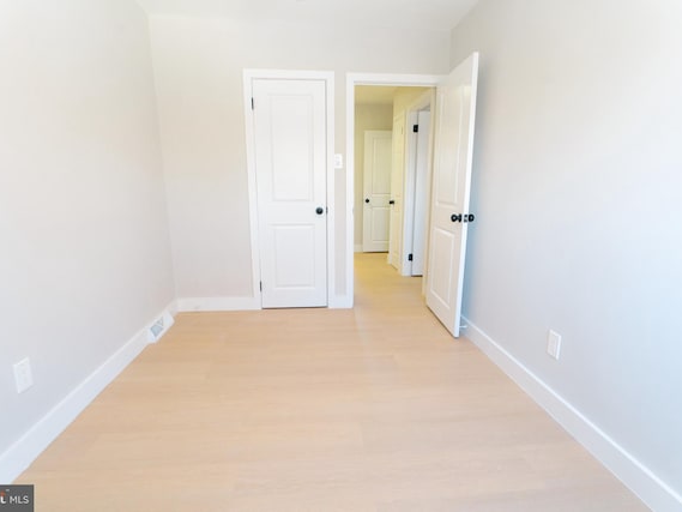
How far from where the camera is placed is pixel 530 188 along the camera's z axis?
191cm

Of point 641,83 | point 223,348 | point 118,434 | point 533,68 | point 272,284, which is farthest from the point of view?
point 272,284

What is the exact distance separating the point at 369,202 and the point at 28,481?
5.18 meters

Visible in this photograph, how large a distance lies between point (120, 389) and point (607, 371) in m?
2.47

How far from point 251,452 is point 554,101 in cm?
221

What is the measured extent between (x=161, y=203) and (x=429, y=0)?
2.57m

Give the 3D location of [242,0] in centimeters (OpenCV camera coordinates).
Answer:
(-71, -183, 241)

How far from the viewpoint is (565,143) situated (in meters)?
1.64

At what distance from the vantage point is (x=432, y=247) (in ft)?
9.93

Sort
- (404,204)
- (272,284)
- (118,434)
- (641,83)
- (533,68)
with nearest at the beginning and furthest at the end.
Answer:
(641,83) < (118,434) < (533,68) < (272,284) < (404,204)

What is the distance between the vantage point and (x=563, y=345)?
1.70m

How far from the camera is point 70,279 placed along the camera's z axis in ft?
5.52

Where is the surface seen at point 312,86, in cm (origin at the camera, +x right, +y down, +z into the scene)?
(-25, -144, 286)

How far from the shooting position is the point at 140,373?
6.87ft

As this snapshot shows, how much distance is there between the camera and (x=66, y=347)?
1656mm

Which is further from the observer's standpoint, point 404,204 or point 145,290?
point 404,204

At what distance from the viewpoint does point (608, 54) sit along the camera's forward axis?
1.41 meters

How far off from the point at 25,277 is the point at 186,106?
74.7 inches

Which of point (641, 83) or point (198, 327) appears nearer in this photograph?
point (641, 83)

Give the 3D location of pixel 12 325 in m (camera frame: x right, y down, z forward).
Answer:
(-1.34, 0.28, 1.34)

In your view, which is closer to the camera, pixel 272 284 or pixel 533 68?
pixel 533 68

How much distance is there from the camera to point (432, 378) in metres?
2.07

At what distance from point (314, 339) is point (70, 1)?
2.46 m
